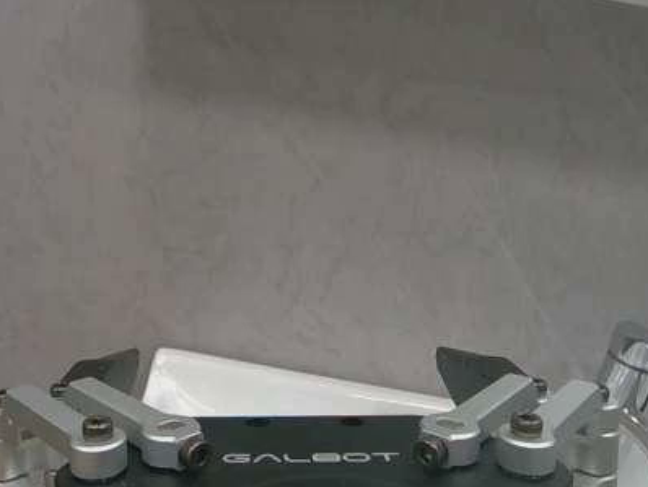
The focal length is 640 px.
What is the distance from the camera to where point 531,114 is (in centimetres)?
57.9

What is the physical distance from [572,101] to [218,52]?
0.31 metres

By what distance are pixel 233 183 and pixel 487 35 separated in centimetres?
25.7

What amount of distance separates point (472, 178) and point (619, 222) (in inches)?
5.51

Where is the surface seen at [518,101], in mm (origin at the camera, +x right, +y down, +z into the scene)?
(169, -125, 575)

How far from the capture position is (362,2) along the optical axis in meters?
0.55

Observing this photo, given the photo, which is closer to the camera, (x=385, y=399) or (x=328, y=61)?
(x=328, y=61)

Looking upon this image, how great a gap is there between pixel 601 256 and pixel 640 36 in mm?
196

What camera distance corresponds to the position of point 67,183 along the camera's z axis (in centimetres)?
57.2

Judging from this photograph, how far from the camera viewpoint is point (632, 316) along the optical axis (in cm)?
63.1

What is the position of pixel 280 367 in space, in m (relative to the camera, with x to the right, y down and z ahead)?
(-0.043, 0.119, 0.623)

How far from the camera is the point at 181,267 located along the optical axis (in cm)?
59.6

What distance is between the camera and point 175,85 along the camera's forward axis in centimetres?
55.6

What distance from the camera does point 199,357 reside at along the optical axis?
1.995 ft

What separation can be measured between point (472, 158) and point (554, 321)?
0.17 meters

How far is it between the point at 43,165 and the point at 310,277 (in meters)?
0.27

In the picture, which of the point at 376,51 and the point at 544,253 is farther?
the point at 544,253

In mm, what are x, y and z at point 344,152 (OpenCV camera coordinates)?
(17, -83, 578)

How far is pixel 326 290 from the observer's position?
0.61 meters

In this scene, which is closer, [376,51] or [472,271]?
[376,51]

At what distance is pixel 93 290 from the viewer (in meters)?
0.60
